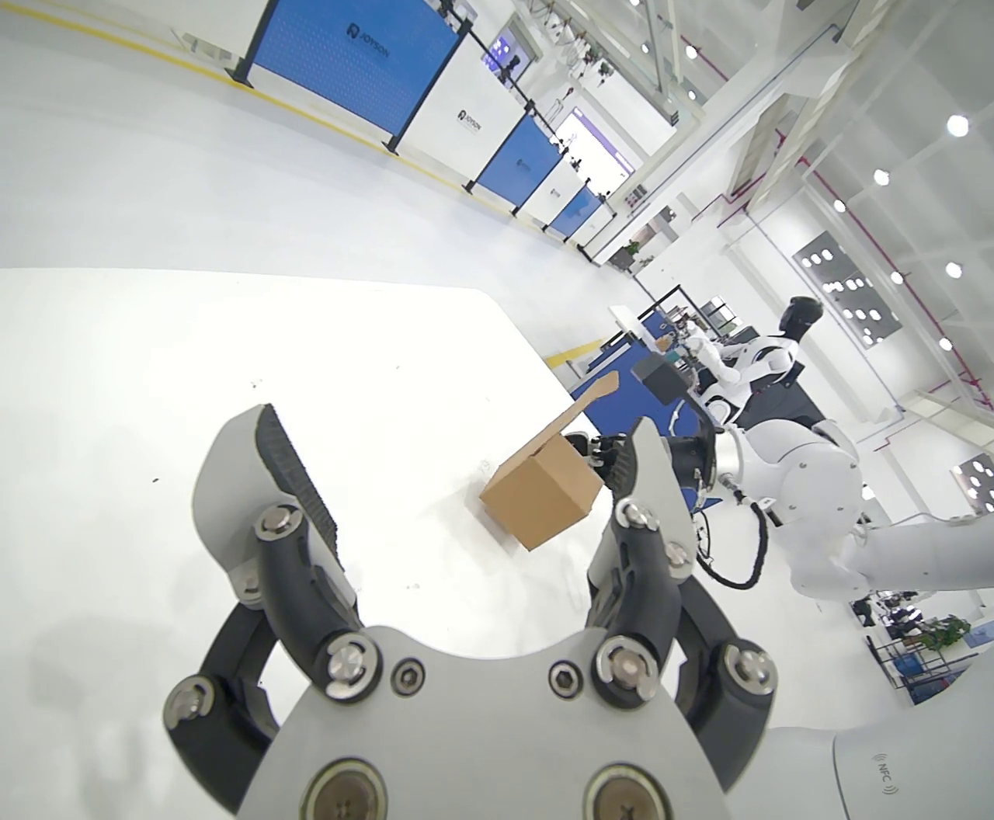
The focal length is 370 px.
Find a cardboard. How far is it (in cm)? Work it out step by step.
Location: (543, 488)
Edges: (542, 431), (598, 493)
Size in the image = sqrt((598 - 542)^2 + (493 - 431)^2) = 84 px
Physical size ≈ 8.6 cm
Distance from the camera = focal length * physical size / size in the image = 370 * 8.6 / 84 = 37.9 cm
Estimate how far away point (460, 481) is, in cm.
42.5
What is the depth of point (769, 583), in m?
3.707
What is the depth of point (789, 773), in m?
0.316
